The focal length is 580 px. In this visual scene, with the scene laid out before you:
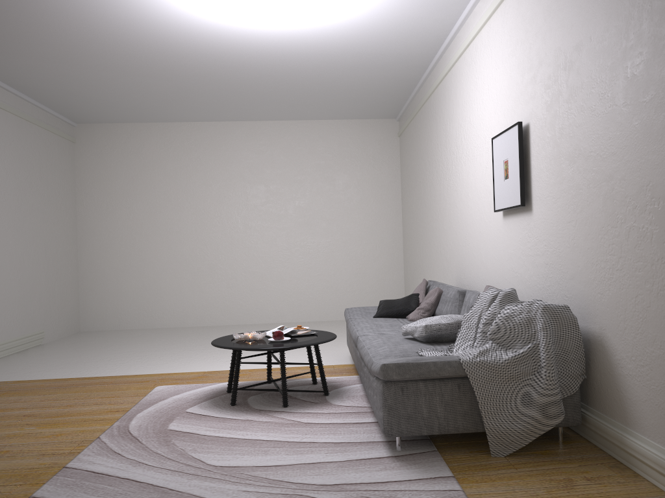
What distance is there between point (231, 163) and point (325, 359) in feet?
14.4

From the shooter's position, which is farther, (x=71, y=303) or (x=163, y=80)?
(x=71, y=303)

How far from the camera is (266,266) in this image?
359 inches

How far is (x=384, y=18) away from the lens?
207 inches

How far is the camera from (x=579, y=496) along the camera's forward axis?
2.45m

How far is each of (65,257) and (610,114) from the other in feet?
25.9

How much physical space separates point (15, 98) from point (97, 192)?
6.71 feet

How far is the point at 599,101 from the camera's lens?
9.65ft

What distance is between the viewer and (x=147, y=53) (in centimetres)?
595

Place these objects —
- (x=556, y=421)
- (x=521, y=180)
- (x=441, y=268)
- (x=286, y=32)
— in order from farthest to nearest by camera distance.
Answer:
1. (x=441, y=268)
2. (x=286, y=32)
3. (x=521, y=180)
4. (x=556, y=421)

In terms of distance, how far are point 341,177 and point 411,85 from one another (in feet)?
7.27

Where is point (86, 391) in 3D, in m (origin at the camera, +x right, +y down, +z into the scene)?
(-2.22, 1.17, 4.74)

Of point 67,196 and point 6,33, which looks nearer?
point 6,33

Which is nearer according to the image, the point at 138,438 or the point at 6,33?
the point at 138,438

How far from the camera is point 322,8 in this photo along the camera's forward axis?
4.99m

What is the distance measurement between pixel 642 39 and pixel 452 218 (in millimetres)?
3518

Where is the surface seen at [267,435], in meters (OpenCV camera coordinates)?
(-0.52, 1.10, 3.39)

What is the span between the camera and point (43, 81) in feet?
22.1

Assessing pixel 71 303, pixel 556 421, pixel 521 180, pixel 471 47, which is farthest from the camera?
pixel 71 303

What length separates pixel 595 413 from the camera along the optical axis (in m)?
3.07

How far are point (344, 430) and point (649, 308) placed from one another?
1819 millimetres

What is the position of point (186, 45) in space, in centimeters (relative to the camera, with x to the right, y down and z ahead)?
(-169, -205, 577)

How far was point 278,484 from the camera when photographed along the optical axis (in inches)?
105
